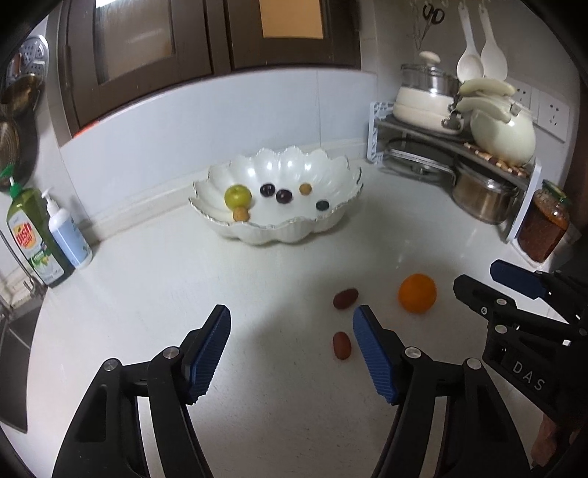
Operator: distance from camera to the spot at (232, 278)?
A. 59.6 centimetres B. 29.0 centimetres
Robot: B.
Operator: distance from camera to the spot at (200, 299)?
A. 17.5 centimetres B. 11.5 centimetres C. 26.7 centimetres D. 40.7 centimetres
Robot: C.
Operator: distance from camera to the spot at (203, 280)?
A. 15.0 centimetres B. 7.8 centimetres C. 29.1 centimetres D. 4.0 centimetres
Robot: C.
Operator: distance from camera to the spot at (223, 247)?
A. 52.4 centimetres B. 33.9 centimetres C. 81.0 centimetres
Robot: B.
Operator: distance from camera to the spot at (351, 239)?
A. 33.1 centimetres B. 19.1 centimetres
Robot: A.
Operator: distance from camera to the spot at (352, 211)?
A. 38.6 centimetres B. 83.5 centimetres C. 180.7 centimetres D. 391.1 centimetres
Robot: A.
